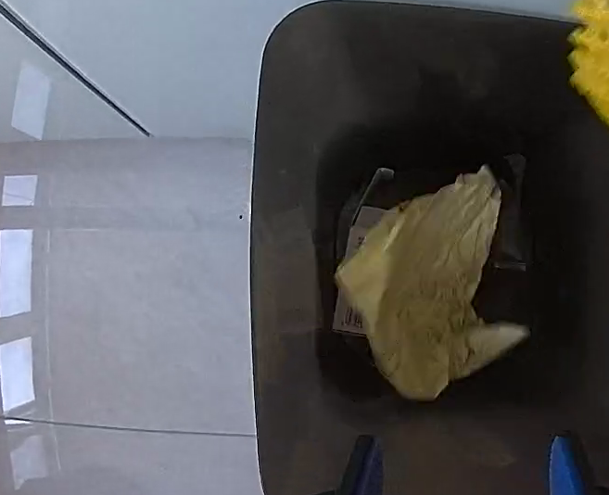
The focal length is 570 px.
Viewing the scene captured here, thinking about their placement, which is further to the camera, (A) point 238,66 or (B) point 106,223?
(B) point 106,223

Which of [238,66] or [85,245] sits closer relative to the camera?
[238,66]

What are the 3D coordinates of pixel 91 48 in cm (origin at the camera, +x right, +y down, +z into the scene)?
(-11.1, -9.8, 25.9)

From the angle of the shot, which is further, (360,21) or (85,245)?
(85,245)

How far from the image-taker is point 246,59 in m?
0.279

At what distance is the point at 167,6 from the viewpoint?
0.705 feet

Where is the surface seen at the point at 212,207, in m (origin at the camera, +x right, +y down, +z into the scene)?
(-0.091, -0.040, 0.553)

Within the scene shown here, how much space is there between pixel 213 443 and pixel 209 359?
87 millimetres

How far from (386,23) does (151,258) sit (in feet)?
1.331

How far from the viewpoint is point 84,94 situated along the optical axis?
33.9 cm

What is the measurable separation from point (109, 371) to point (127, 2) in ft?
1.409

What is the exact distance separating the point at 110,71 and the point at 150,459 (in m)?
0.409

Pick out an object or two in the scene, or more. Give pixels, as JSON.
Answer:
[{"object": "crumpled pale yellow wrapper", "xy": [432, 288]}]

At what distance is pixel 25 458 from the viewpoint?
56.3cm

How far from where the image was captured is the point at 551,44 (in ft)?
0.673

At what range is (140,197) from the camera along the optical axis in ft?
1.818

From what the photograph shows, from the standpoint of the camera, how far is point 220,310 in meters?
0.554

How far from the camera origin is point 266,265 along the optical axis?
0.679 ft
